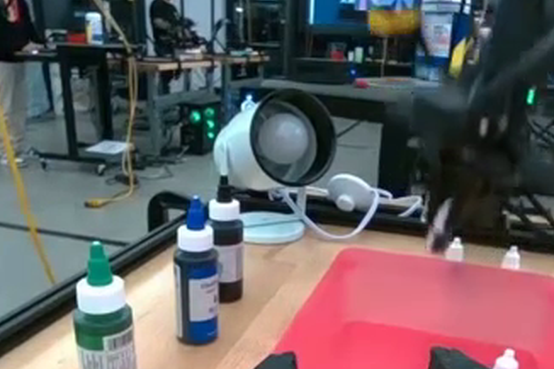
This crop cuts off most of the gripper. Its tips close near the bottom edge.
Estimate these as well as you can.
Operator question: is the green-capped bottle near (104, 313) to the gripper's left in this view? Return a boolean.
true

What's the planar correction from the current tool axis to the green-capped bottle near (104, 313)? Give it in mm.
It's 129 mm left and 78 mm down in the gripper's frame.

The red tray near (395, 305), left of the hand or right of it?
That's right.

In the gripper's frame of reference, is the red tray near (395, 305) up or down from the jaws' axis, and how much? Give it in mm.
The gripper's vertical error to the red tray near (395, 305), expressed in its own frame, is 134 mm down.

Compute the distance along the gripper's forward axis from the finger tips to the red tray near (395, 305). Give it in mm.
Approximately 336 mm.

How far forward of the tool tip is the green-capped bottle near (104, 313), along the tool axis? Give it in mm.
194 mm in the pointing direction.

